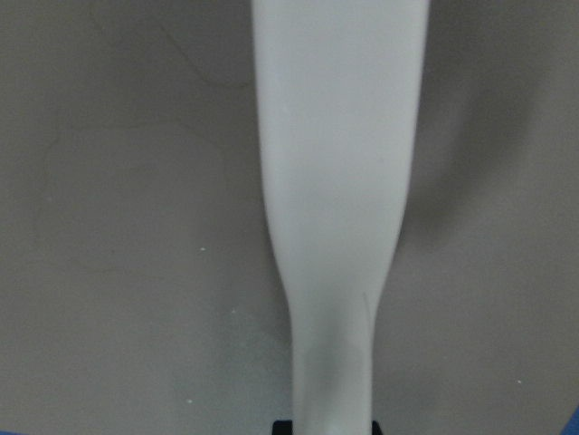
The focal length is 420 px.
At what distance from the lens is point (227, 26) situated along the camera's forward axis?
150 millimetres

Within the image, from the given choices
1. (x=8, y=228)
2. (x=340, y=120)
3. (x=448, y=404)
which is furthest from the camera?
(x=448, y=404)

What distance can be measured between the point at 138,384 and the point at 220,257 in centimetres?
10.3

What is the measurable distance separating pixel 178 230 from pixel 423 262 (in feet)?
0.366

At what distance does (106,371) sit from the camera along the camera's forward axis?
0.773ft

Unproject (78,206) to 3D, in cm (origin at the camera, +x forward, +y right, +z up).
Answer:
(18.9, -9.6, 0.5)

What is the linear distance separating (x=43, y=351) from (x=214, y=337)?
0.100 m

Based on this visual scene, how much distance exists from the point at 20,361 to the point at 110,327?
66 mm

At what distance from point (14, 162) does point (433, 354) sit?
216 millimetres

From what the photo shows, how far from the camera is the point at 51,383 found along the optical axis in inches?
9.59

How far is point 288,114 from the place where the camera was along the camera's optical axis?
0.144 m

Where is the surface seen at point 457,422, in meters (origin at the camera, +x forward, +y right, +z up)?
(0.231, 0.092, -0.114)

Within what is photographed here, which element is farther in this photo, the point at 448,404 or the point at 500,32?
the point at 448,404

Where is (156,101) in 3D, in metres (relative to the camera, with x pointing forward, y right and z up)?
(0.164, -0.053, 0.045)

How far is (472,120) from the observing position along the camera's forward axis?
15.8cm

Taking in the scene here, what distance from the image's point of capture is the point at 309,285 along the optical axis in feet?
0.499

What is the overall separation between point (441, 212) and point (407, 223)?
0.047ft

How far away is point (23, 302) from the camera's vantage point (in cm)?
21.7

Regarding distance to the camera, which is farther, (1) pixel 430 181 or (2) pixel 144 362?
(2) pixel 144 362

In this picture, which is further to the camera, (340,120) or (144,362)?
(144,362)

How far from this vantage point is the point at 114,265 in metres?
0.202

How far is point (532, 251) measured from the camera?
181 mm

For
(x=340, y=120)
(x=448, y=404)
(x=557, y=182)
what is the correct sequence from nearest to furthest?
(x=340, y=120)
(x=557, y=182)
(x=448, y=404)
